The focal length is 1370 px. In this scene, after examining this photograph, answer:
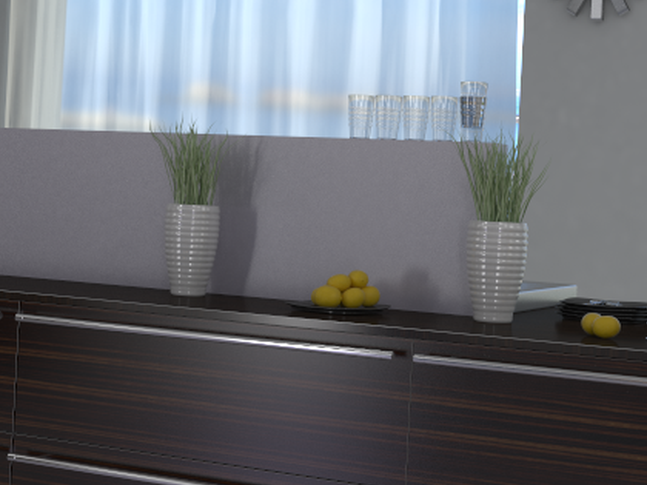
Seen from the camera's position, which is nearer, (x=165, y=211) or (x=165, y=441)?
(x=165, y=441)

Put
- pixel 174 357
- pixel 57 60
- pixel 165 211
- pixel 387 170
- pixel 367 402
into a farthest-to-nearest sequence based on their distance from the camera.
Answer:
pixel 57 60 → pixel 165 211 → pixel 387 170 → pixel 174 357 → pixel 367 402

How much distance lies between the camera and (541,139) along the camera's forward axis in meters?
6.39

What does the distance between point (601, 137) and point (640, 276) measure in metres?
0.66

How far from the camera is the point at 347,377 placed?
314 cm

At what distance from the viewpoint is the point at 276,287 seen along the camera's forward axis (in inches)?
148

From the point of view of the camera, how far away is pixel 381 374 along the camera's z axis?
3.10 metres

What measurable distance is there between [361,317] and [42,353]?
85cm

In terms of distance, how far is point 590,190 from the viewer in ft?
20.6

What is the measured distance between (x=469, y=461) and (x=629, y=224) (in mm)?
3420

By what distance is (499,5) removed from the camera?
6.54 m

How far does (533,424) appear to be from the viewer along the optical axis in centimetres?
294

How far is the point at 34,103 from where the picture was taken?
7836mm

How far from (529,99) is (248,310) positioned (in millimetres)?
3384

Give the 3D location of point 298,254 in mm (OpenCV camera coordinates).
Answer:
(-68, 32, 3728)

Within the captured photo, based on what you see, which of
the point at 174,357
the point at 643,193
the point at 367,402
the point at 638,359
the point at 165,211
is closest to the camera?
the point at 638,359

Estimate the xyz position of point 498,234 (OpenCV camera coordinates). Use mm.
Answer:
(423, -19, 3289)

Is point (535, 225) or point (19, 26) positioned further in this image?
point (19, 26)

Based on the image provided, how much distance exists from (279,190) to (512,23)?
310 cm

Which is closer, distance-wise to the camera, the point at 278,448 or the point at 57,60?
the point at 278,448

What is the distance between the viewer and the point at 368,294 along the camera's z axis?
11.2ft

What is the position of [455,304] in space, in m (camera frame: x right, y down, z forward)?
(0.34, 0.16, 3.52)

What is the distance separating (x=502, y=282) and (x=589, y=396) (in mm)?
490
